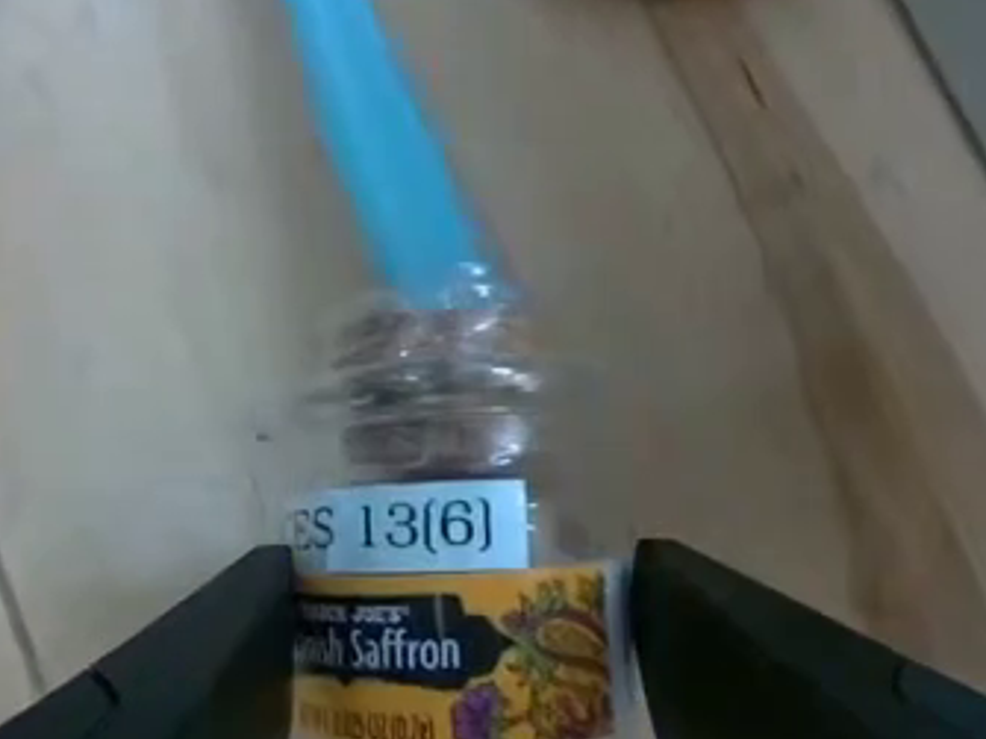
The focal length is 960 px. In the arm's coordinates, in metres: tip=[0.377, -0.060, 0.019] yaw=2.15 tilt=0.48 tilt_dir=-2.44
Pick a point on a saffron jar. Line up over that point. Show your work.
Saffron jar: at (457, 658)
Spot straight below the gripper: (487, 595)
Error right in the picture ≈ -0.003 m
Error up in the picture ≈ -0.005 m
Picture right, in the arm's axes = (cos(yaw), sin(yaw)) = (cos(2.15), sin(2.15)) = (-0.547, 0.837)
Picture up, in the arm's axes = (-sin(yaw), cos(yaw)) = (-0.837, -0.547)
Move = error right · picture right + error up · picture up = -0.003 · (-0.547, 0.837) + (-0.005) · (-0.837, -0.547) = (0.006, 0.000) m
Goal = tip + move = (0.377, -0.060) + (0.006, 0.000) = (0.383, -0.060) m
Distance to move = √(0.006² + 0.000²) = 0.006 m
Lined up already (within 0.02 m)? 0.006 < 0.02, so yes
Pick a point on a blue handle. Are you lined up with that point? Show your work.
Blue handle: at (372, 128)
Spot straight below the gripper: (487, 595)
Error right in the picture ≈ -0.015 m
Error up in the picture ≈ 0.065 m
Picture right, in the arm's axes = (cos(yaw), sin(yaw)) = (cos(2.15), sin(2.15)) = (-0.547, 0.837)
Picture up, in the arm's axes = (-sin(yaw), cos(yaw)) = (-0.837, -0.547)
Move = error right · picture right + error up · picture up = -0.015 · (-0.547, 0.837) + 0.065 · (-0.837, -0.547) = (-0.046, -0.048) m
Goal = tip + move = (0.377, -0.060) + (-0.046, -0.048) = (0.331, -0.108) m
Distance to move = √((-0.046)² + (-0.048)²) = 0.066 m
Lined up (within 0.02 m)? 0.066 ≥ 0.02, so no
